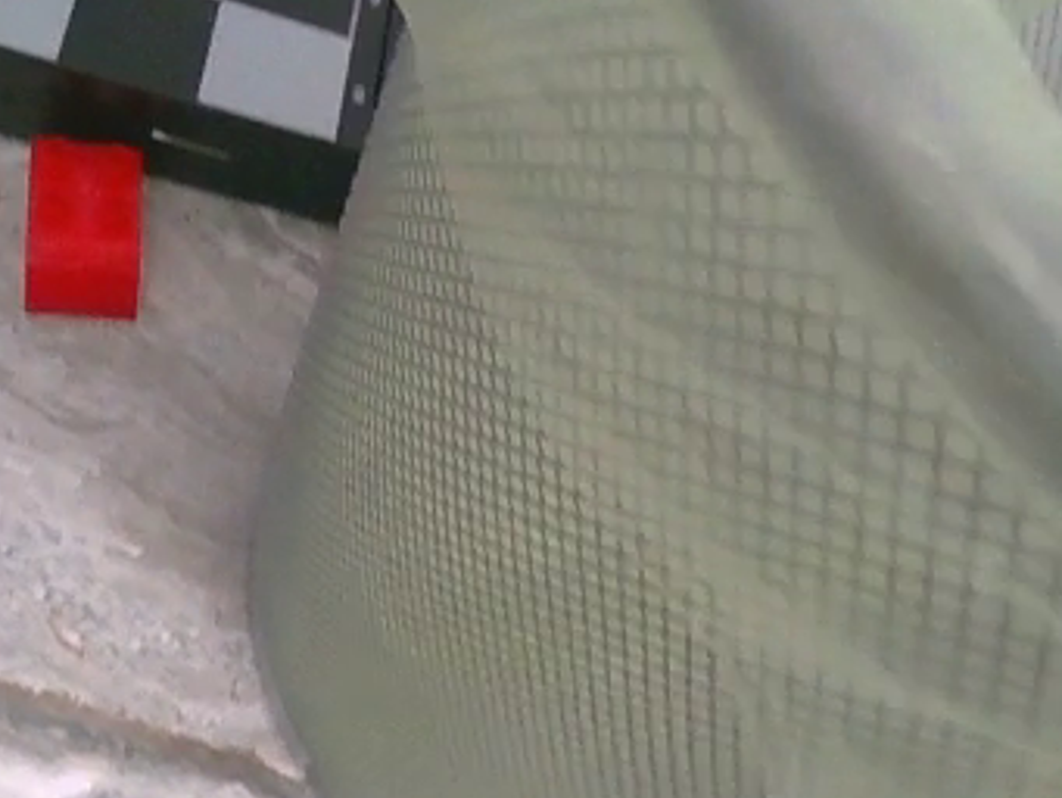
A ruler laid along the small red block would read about 4.9 centimeters.
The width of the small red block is 3.0 centimeters.
